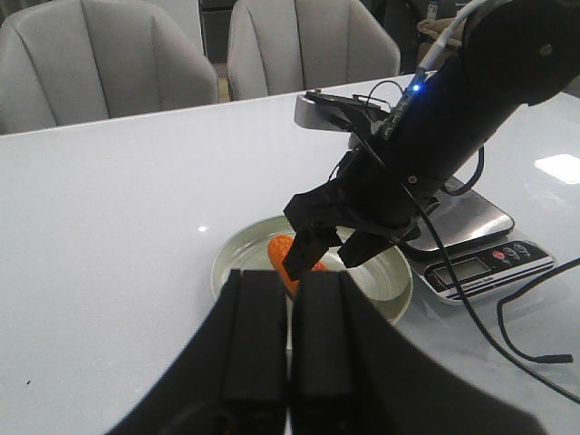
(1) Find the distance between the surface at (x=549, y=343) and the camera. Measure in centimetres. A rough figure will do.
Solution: 40
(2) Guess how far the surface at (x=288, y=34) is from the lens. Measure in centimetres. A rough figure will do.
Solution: 121
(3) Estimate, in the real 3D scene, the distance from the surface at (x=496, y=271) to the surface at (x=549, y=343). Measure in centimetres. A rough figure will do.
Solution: 8
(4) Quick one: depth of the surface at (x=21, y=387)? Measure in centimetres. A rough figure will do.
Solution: 37
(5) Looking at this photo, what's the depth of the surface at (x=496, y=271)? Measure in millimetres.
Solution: 445
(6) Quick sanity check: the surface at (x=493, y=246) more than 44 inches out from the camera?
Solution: no
